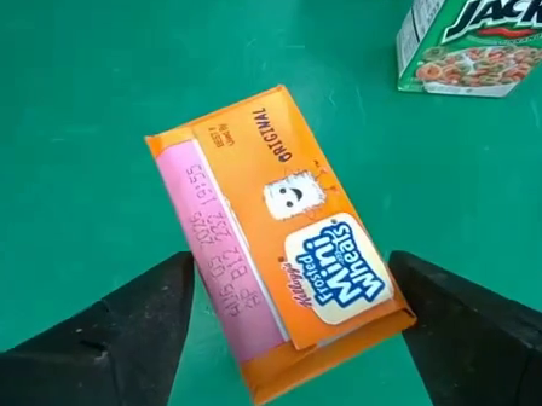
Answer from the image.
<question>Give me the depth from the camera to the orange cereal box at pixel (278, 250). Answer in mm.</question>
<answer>It's 90mm away.</answer>
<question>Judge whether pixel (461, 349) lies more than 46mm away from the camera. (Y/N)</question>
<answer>Y.</answer>
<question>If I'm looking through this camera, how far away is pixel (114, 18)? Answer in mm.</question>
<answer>I'd say 276mm.</answer>
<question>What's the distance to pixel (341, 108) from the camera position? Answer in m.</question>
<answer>Somewhere near 0.256m.</answer>
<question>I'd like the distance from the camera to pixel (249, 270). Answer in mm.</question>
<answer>Close to 89mm.</answer>
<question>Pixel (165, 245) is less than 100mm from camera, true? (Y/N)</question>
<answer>N.</answer>
